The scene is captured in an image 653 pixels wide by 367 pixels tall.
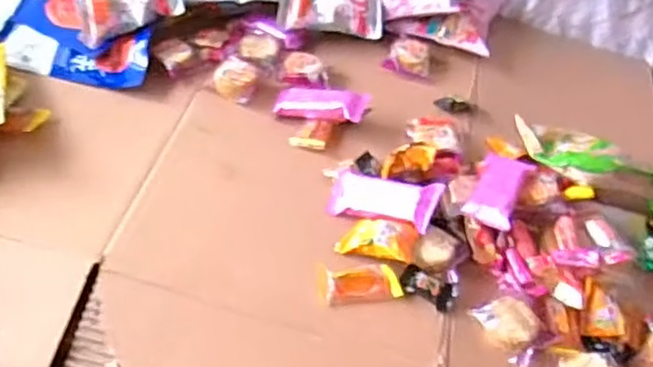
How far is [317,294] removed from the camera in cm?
53.2

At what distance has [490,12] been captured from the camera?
2.655 feet

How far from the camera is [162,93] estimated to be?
0.668 meters

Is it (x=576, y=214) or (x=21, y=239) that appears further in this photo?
(x=576, y=214)

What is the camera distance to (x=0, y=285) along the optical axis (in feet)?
1.655

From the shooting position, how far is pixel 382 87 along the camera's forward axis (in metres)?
0.724

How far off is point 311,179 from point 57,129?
24.8 cm

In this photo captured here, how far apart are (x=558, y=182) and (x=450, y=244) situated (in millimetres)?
133

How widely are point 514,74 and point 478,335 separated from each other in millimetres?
385

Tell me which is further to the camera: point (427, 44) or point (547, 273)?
point (427, 44)

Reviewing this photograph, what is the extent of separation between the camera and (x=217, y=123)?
0.643 metres

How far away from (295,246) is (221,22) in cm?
31.6

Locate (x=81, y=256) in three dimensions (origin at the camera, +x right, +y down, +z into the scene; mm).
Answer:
(-202, 60, 526)

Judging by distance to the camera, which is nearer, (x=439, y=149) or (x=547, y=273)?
(x=547, y=273)

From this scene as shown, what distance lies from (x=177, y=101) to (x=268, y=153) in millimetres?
118

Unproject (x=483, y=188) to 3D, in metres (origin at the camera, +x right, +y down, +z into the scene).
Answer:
(0.138, 0.004, 0.600)

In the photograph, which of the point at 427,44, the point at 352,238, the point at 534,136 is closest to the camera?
the point at 352,238

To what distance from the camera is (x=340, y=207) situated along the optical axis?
59.1cm

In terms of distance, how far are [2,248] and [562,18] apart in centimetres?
70.3

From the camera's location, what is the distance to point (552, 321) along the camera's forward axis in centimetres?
55.8

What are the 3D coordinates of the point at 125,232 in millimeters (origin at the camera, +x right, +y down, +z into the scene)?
(-169, 41, 540)

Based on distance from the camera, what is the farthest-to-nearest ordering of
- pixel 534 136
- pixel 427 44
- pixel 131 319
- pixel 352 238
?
pixel 427 44, pixel 534 136, pixel 352 238, pixel 131 319

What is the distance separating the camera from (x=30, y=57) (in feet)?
2.205
